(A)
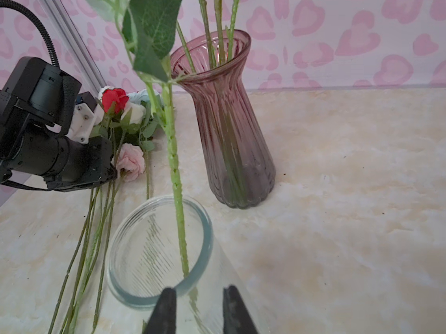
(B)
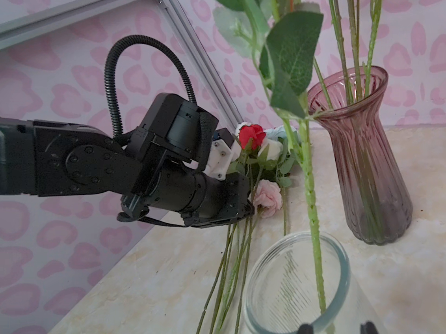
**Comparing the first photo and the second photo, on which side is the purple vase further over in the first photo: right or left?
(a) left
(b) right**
(a) left

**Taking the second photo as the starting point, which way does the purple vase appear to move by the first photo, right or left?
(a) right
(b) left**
(b) left

